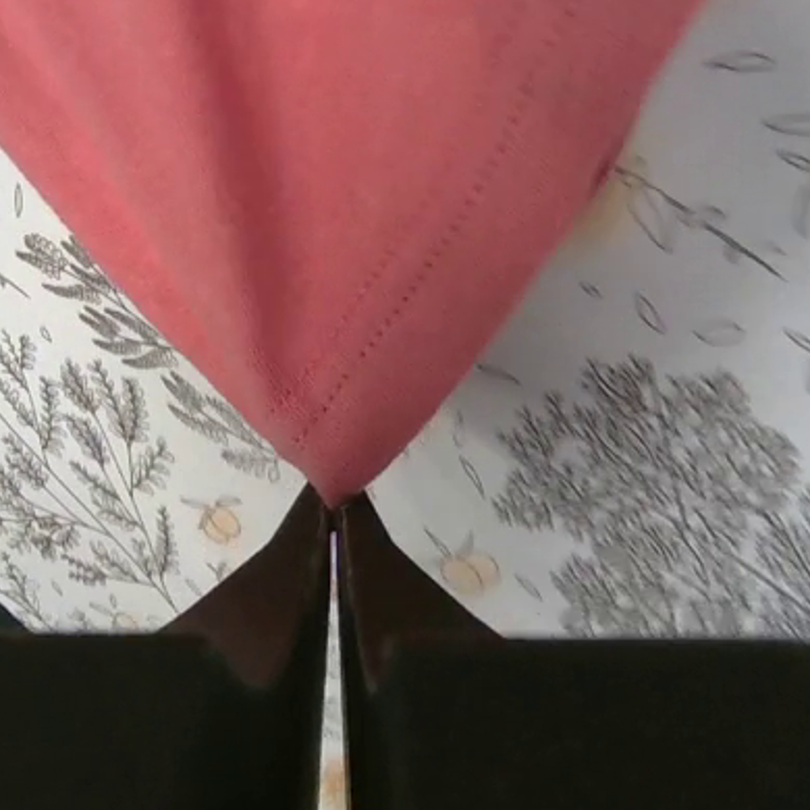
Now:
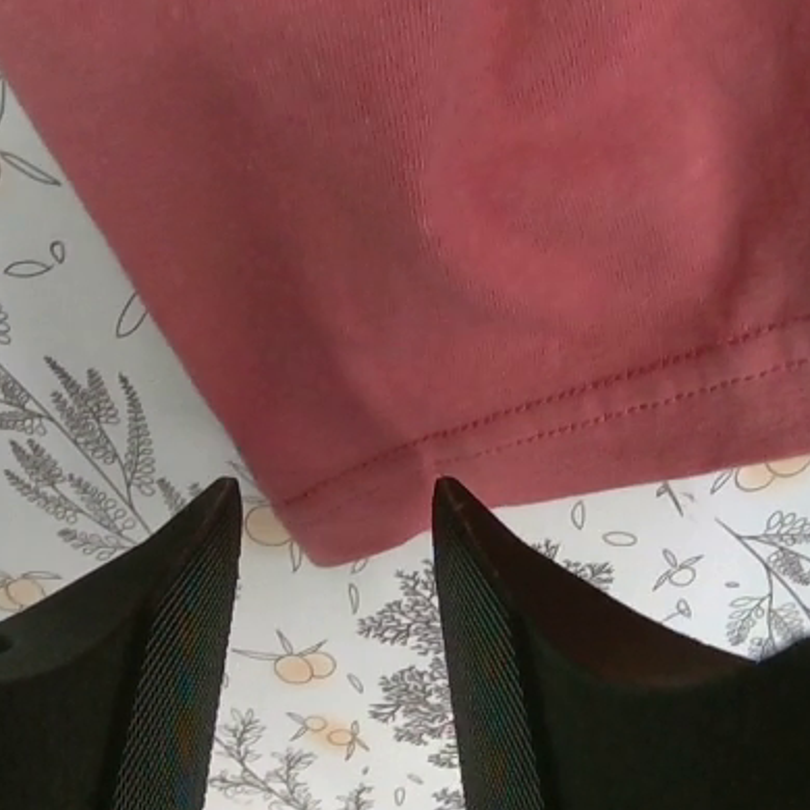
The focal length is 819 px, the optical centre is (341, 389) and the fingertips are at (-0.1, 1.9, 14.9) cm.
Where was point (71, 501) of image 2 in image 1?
[217, 422]
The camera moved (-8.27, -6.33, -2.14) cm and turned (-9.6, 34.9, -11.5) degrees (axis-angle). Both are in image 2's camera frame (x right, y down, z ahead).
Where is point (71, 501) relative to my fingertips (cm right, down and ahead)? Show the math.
Match in image 1: (217, 422)
Lens distortion: small
Corrected for the turn = (217, 422) rotated by (9.6, -34.9, 11.5) degrees = (-429, 167)
Disparity in x = -429 - 71 = -500 px
Pixels from centre = -429 - 341 = -770 px
Depth = (focal length × move right - pixels from centre × move ahead) / disparity = (819 × (-8.27) - (-770) × (-2.14)) / (-500) = (-6773.13 - 1647.8) / (-500) = -8420.93 / (-500) = 16.8 cm
Right of the camera = (x - centre x) × depth / focal length = (71 - 341) × 16.8 / 819 = -5.5 cm
Down from the camera = (y - centre y) × depth / focal length = (501 - 389) × 16.8 / 819 = 2.3 cm
From the fingertips = (right, down, depth) - fingertips = (-5.5, 2.3, 16.8) - (-0.1, 1.9, 14.9) = (-5.4, 0.4, 1.9) cm
If I closed now, would that point be between the fingertips? no
